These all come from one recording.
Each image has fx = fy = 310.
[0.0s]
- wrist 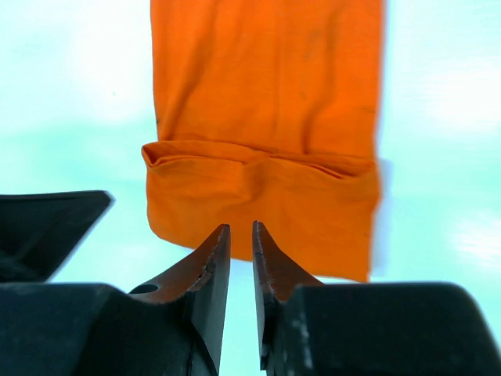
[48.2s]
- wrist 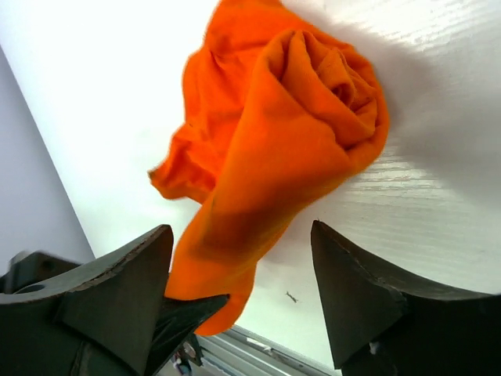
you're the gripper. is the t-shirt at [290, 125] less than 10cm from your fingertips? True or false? True.
